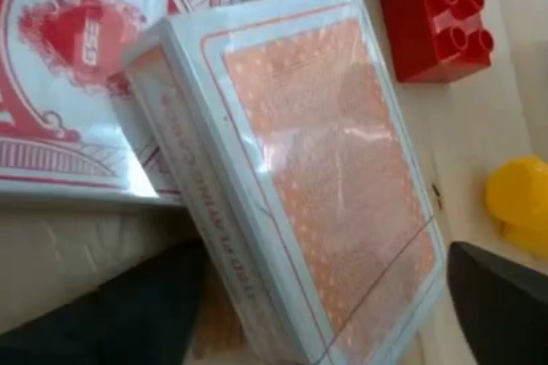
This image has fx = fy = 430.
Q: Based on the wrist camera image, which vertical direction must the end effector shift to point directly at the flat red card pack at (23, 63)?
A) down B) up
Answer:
B) up
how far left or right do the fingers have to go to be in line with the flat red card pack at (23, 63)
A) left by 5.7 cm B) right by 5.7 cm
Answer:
A) left by 5.7 cm
